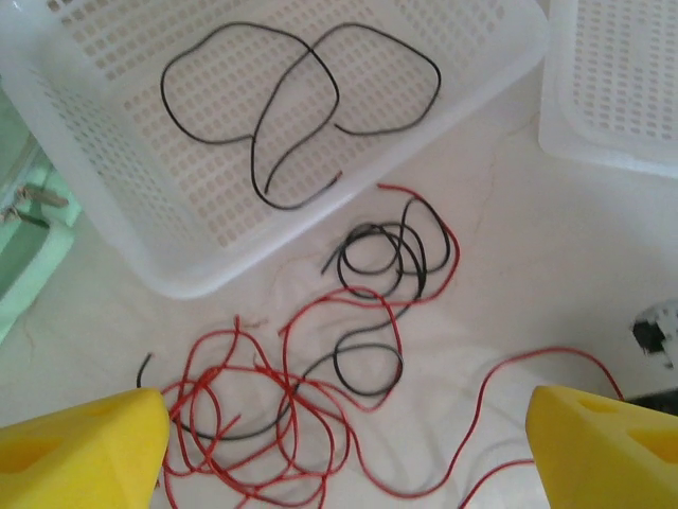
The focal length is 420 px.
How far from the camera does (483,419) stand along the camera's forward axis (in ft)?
1.175

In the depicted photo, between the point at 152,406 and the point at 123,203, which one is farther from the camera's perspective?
the point at 123,203

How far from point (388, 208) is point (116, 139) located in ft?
0.793

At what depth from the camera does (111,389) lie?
0.348 meters

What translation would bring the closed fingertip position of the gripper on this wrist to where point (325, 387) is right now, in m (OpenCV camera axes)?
(-0.014, 0.079, 0.263)

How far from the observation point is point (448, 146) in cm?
39.9

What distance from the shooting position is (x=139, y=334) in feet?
1.170

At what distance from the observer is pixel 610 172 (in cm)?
40.2

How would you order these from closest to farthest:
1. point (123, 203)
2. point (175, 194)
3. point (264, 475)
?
point (123, 203) → point (264, 475) → point (175, 194)

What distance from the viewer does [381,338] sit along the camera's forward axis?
36.5 centimetres

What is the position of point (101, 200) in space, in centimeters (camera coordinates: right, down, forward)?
(-15.6, -3.5, 27.1)

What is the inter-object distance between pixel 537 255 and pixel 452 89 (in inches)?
6.91

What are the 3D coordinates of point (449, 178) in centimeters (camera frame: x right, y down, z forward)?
(10.4, -7.1, 39.3)

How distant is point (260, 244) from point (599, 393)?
1.067 ft

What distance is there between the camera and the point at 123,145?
1.154 ft

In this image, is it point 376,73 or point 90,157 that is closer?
point 90,157

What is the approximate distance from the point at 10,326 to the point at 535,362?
1.469ft

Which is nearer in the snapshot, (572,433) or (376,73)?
(572,433)

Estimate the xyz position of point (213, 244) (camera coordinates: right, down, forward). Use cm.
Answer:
(-11.1, -0.8, 36.6)

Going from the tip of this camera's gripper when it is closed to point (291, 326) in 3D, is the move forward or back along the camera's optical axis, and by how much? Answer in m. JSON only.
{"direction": "forward", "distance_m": 0.269}

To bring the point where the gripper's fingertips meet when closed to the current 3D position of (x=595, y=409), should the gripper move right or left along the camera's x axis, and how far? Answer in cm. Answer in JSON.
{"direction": "right", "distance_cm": 4.7}

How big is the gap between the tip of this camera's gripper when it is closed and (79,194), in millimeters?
254

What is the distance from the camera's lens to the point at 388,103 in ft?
1.301

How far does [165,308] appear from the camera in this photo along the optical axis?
361mm

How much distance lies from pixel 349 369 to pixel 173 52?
13.13 inches

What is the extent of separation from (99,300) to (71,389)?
7.6cm

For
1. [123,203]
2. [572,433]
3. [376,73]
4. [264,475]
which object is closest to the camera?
[572,433]
